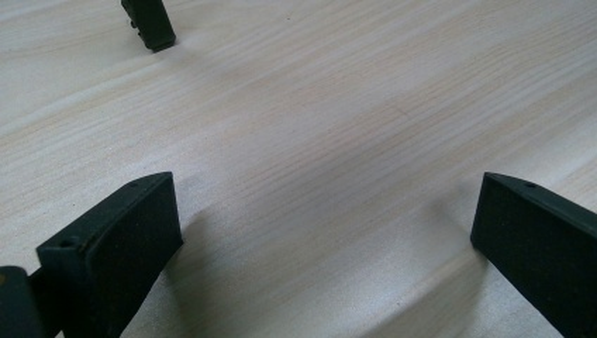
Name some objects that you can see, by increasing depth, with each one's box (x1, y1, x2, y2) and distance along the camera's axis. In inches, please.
- black plastic part: [0, 173, 183, 338]; 2.4 in
- black plastic part: [470, 173, 597, 338]; 2.7 in
- black plastic part: [121, 0, 176, 52]; 4.8 in

